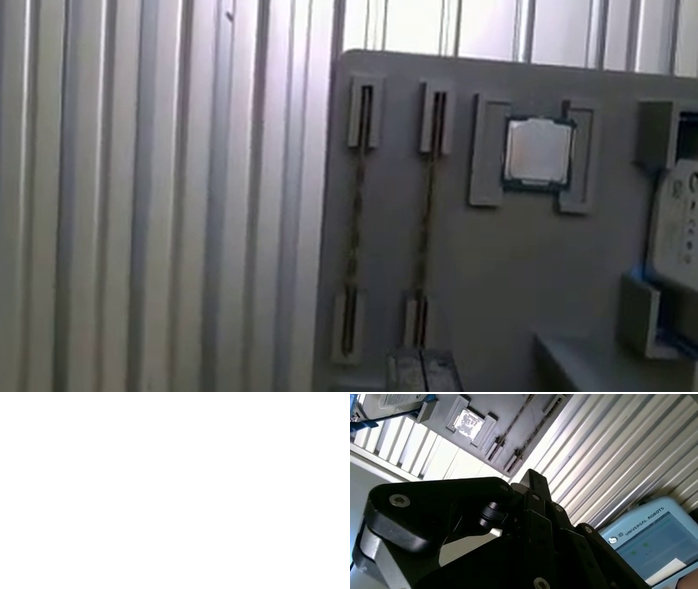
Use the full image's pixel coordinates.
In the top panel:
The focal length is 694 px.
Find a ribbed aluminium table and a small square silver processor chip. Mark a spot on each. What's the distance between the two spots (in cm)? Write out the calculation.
Ribbed aluminium table: at (160, 167), depth ≈ 36.6 cm
Small square silver processor chip: at (536, 153), depth ≈ 35.2 cm
Gap across the image ≈ 19.6 cm
Depth gap = 36.6 - 35.2 = 1.4 cm
Straight-line distance = sqrt(gap across the image^2 + depth gap^2) = sqrt(19.6^2 + 1.4^2) = 19.6 cm
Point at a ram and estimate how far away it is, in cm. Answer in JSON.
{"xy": [425, 221], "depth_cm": 36.1}
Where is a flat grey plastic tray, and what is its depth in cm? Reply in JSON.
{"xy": [509, 298], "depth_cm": 36.8}
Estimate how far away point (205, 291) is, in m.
0.37
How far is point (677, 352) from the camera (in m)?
0.33
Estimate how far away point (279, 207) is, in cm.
36.8
